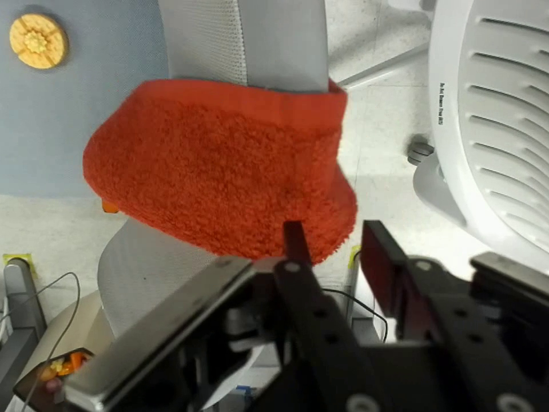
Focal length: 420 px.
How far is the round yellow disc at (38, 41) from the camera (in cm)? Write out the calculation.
Actual size ≈ 8.1 cm
Opposite edges: (10, 41), (67, 41)
Size in the image = 67 − 10 = 57 px
Depth = focal length × actual size / size in the image = 420 × 8.1 / 57 = 59.7 cm
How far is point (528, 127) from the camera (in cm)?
42.7
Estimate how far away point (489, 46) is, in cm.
47.2
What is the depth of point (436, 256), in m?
1.337
